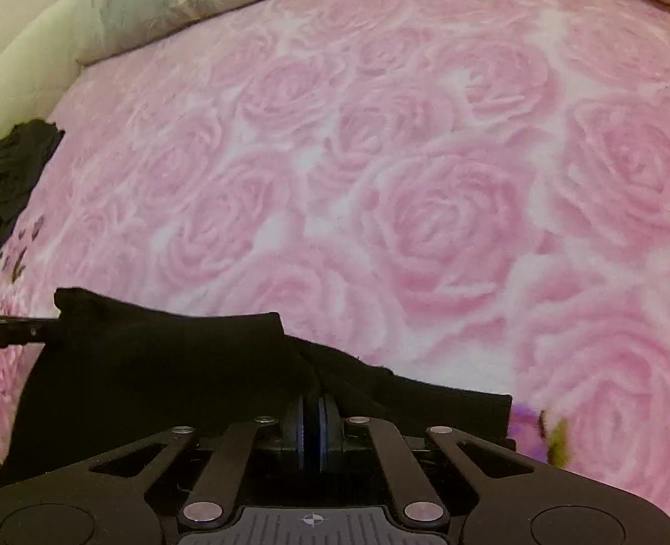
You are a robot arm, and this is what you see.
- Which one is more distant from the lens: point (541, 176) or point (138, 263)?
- Point (138, 263), it's more distant.
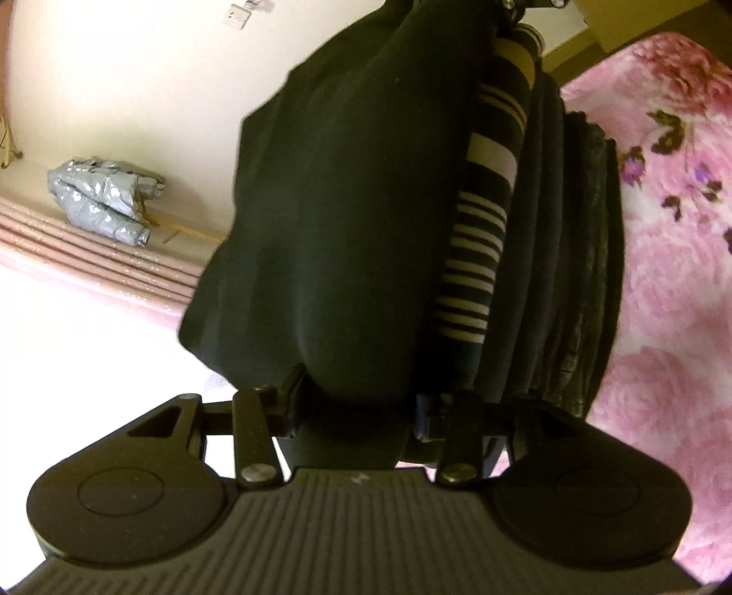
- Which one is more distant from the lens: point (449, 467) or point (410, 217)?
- Point (410, 217), it's more distant.
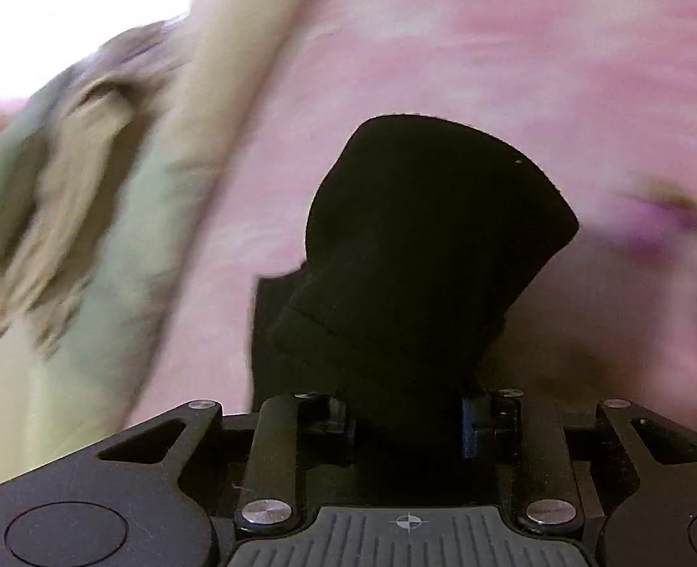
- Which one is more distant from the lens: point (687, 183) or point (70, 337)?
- Point (70, 337), it's more distant.
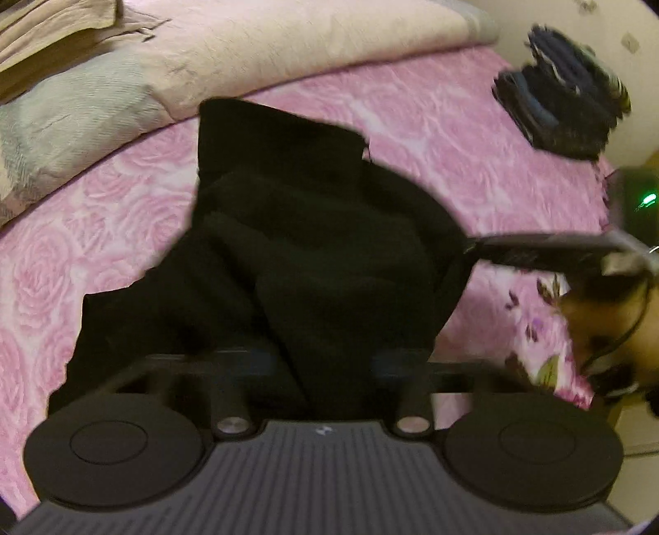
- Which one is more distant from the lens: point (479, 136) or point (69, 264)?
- Point (479, 136), it's more distant.
